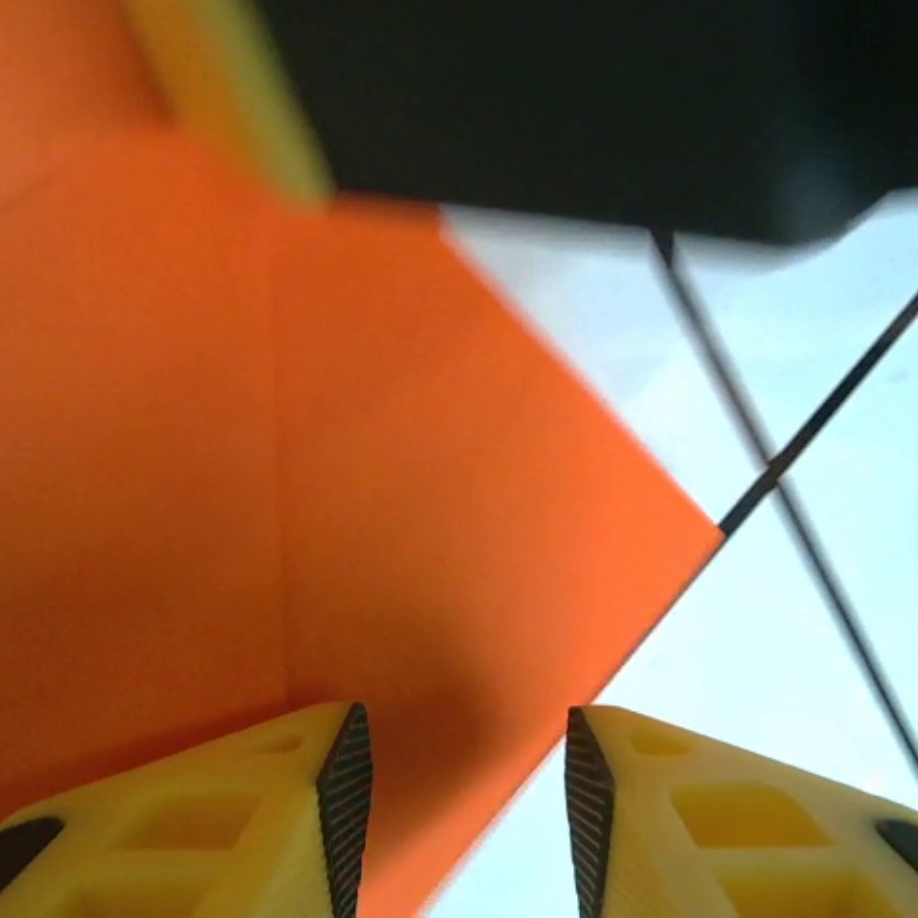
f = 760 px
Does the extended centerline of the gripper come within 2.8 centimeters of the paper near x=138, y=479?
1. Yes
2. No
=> 2. No
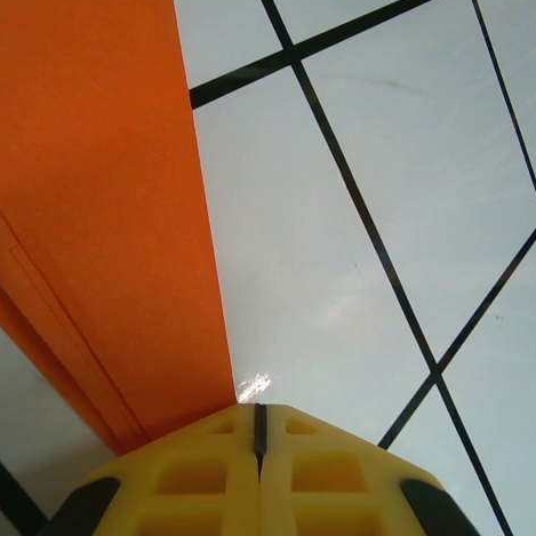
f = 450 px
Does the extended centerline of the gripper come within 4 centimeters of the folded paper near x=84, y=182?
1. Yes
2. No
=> 2. No
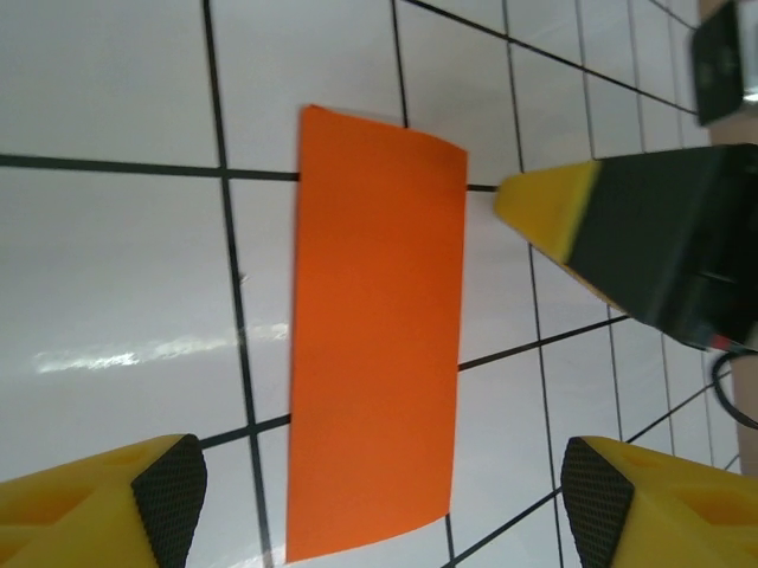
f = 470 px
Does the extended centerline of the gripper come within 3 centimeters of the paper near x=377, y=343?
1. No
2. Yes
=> 1. No
